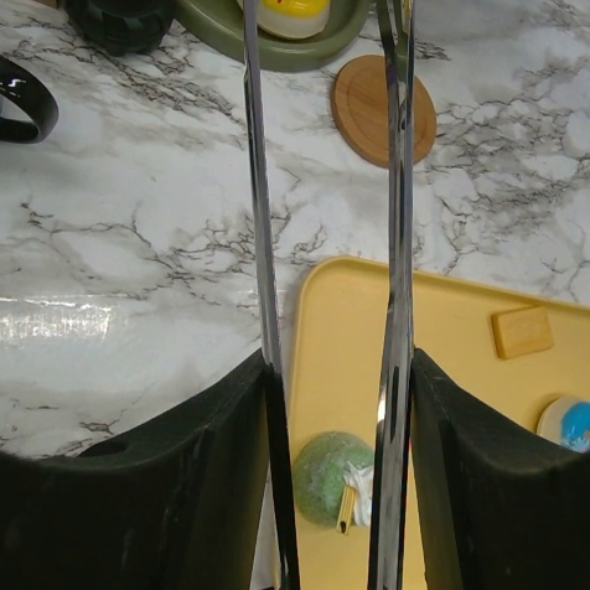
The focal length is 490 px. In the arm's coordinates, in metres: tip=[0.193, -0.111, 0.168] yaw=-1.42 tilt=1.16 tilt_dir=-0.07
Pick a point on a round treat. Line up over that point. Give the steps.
Round treat: at (319, 466)
Going straight down, the gripper lands at: (230, 384)
Gap right in the image ≈ 0.049 m
Gap up in the image ≈ -0.046 m
Image right, in the arm's axes = (cos(yaw), sin(yaw)) = (cos(-1.42), sin(-1.42)) = (0.150, -0.989)
Image up, in the arm's axes = (-sin(yaw), cos(yaw)) = (0.989, 0.150)
Move = gap right * image right + gap up * image up = 0.049 * (0.150, -0.989) + (-0.046) * (0.989, 0.150) = (-0.038, -0.055) m
New position = tip + move = (0.193, -0.111) + (-0.038, -0.055) = (0.155, -0.166) m
Distance to move = sqrt((-0.038)^2 + (-0.055)^2) = 0.067 m
Lined up before moving (within 0.02 m)? 0.067 >= 0.02, so no
